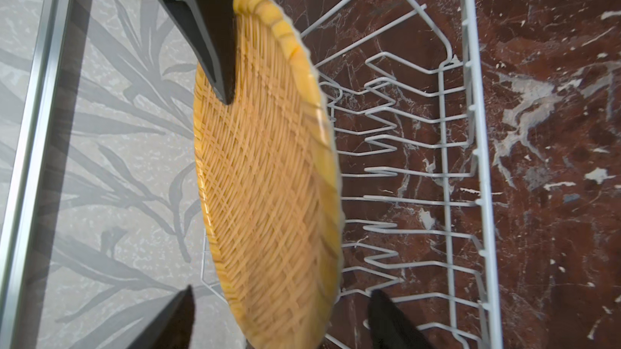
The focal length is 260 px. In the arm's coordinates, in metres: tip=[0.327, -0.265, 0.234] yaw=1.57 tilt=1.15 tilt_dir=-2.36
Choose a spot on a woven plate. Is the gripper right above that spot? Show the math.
Woven plate: pixel (268, 172)
Where the gripper would land: (508, 258)
Error right in the picture ≈ -0.030 m
Error up in the picture ≈ 0.052 m
Picture right, in the arm's axes = (cos(yaw), sin(yaw)) = (cos(1.57), sin(1.57)) = (0.001, 1.000)
Picture up, in the arm's axes = (-sin(yaw), cos(yaw)) = (-1.000, 0.001)
Move = error right × picture right + error up × picture up = -0.030 × (0.001, 1.000) + 0.052 × (-1.000, 0.001) = (-0.052, -0.030) m
Goal = tip + move = (0.327, -0.265) + (-0.052, -0.030) = (0.275, -0.295) m
Length of the move = √((-0.052)² + (-0.030)²) = 0.060 m
Lined up (within 0.02 m)? 0.060 ≥ 0.02, so no
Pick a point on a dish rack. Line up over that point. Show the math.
Dish rack: pixel (397, 129)
Where the gripper would land: (508, 258)
Error right in the picture ≈ -0.084 m
Error up in the picture ≈ 0.130 m
Picture right, in the arm's axes = (cos(yaw), sin(yaw)) = (cos(1.57), sin(1.57)) = (0.001, 1.000)
Picture up, in the arm's axes = (-sin(yaw), cos(yaw)) = (-1.000, 0.001)
Move = error right × picture right + error up × picture up = -0.084 × (0.001, 1.000) + 0.130 × (-1.000, 0.001) = (-0.130, -0.084) m
Goal = tip + move = (0.327, -0.265) + (-0.130, -0.084) = (0.197, -0.349) m
Length of the move = √((-0.130)² + (-0.084)²) = 0.155 m
Lined up before moving (within 0.02 m)? 0.155 ≥ 0.02, so no
